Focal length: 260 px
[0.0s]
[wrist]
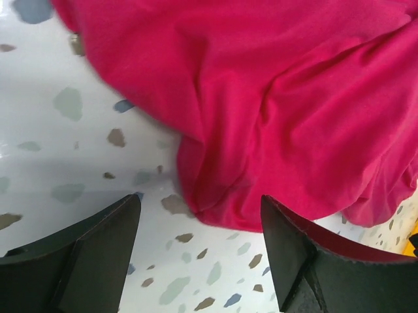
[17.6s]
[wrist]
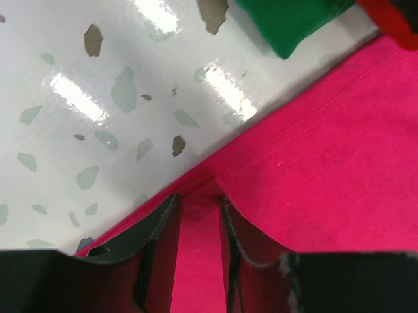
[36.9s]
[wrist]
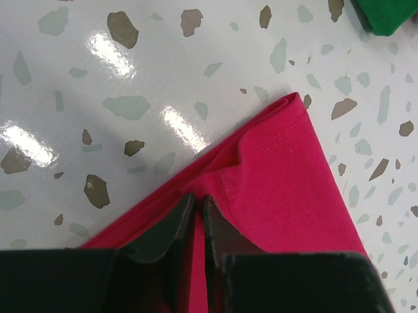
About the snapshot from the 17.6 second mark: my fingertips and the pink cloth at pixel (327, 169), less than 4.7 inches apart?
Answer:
yes
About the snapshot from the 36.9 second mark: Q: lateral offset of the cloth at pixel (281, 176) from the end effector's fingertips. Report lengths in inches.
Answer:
right 2.3
